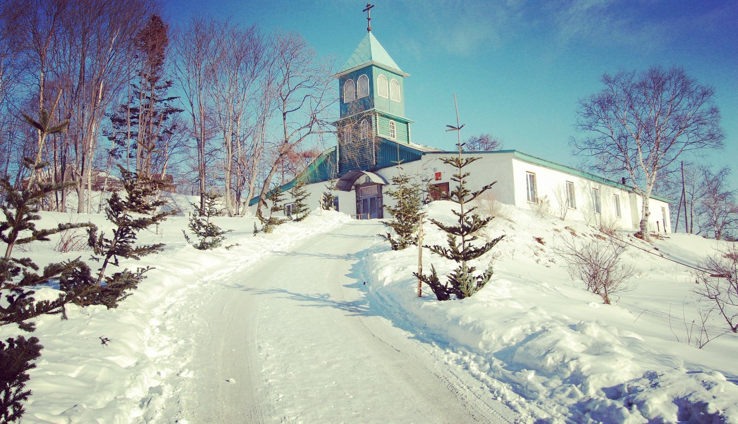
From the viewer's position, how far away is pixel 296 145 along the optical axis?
2731cm

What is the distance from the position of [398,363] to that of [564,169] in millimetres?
26678

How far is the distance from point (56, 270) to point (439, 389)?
402 centimetres

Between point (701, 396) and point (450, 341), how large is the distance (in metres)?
2.96

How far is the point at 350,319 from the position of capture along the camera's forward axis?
6898mm

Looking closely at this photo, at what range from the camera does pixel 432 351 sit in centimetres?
532

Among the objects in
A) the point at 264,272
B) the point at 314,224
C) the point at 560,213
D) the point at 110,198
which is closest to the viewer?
the point at 110,198

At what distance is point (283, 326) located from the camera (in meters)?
6.43

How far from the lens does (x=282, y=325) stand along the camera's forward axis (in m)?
6.48

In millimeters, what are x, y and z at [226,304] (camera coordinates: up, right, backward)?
(-1876, -2891, -7793)

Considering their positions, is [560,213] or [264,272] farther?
[560,213]

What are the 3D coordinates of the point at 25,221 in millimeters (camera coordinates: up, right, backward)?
(-86, -3264, -3654)

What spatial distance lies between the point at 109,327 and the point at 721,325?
39.3ft

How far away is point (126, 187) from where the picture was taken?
269 inches

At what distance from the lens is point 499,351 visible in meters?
4.95

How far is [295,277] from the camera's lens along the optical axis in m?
10.3

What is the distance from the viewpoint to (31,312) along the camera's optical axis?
3.30 meters

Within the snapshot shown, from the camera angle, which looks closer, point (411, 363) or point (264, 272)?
point (411, 363)

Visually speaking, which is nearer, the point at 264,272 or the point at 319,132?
the point at 264,272

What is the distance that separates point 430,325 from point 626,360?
2.94 meters

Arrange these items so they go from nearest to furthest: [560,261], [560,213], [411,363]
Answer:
[411,363] < [560,261] < [560,213]

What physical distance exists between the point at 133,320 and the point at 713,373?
746 cm

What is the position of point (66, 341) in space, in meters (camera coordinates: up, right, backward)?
(-1.65, -3.84, -4.89)
